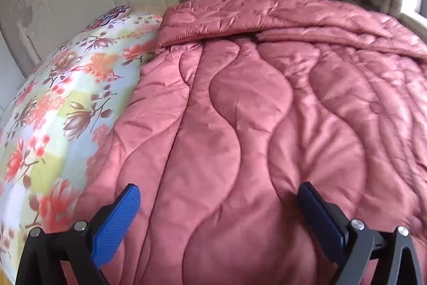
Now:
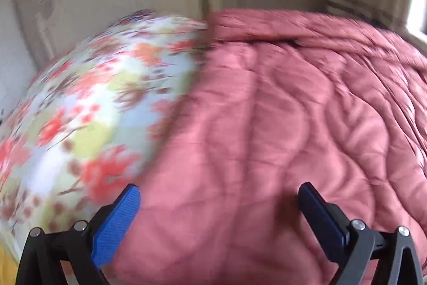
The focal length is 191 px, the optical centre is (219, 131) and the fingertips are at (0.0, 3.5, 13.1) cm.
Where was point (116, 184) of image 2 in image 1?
[63, 221]
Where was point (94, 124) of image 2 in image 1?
[45, 158]
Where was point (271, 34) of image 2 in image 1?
[223, 30]
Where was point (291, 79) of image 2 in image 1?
[233, 94]
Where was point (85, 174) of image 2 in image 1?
[41, 209]
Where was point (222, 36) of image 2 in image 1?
[165, 40]
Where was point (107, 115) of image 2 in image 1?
[57, 146]
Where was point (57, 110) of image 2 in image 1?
[19, 141]
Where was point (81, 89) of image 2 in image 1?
[37, 117]
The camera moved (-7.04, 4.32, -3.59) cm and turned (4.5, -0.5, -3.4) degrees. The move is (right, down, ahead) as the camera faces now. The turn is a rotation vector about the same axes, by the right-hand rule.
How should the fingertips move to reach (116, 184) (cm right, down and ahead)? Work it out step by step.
Same point in image 1: (63, 221)
Lens distortion: too large to triangulate
Depth ≈ 16.0 cm
Right of the camera ≈ -10.0 cm
Down from the camera ≈ 5.1 cm
From the fingertips = (right, down, depth) − fingertips = (-10.0, 5.1, 16.0) − (0.0, 3.5, 13.1) = (-10.0, 1.6, 2.9) cm
Between the fingers? no
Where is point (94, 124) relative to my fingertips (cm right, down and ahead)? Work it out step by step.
Same point in image 1: (45, 158)
Lens distortion: too large to triangulate
Depth ≈ 20.5 cm
Right of the camera ≈ -15.9 cm
Down from the camera ≈ -0.9 cm
From the fingertips = (right, down, depth) − fingertips = (-15.9, -0.9, 20.5) − (0.0, 3.5, 13.1) = (-15.9, -4.4, 7.4) cm
Between the fingers? no
